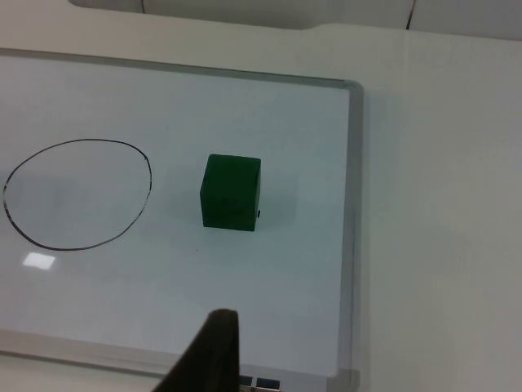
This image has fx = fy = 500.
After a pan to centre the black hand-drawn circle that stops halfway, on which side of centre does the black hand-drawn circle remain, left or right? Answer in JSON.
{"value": "left"}

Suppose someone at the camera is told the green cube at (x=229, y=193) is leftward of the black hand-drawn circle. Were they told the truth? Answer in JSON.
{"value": "no"}

